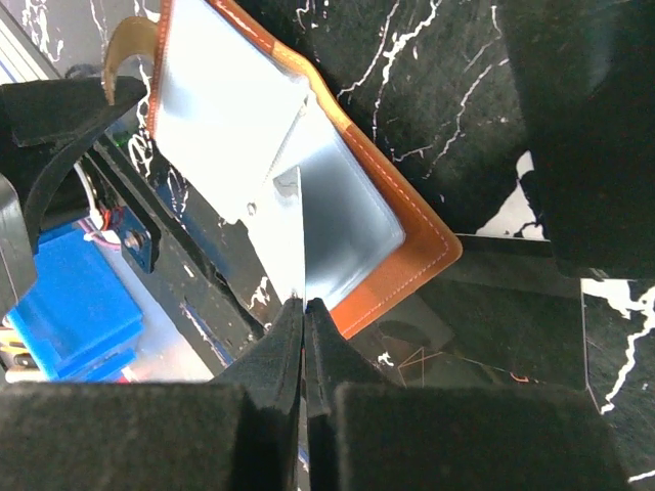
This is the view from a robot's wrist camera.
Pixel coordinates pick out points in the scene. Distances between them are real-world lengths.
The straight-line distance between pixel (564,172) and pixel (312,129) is 8.7 cm.
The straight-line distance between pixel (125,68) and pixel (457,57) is 19.5 cm.
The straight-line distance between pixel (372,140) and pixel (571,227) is 7.0 cm.
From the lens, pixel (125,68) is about 24.3 cm away.
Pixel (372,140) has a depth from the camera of 16.0 cm.
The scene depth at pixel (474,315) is 16.4 cm.
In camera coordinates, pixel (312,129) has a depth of 16.8 cm.
